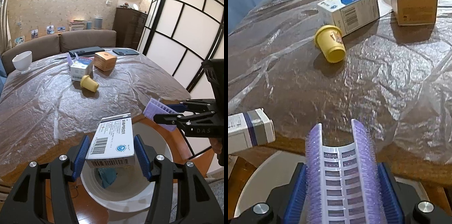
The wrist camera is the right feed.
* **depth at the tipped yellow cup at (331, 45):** 0.243 metres
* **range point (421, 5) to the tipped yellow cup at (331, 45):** 0.135 metres
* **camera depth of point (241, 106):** 0.263 metres
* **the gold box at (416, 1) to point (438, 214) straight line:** 0.260 metres
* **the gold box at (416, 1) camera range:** 0.235 metres
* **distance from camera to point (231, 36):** 0.409 metres
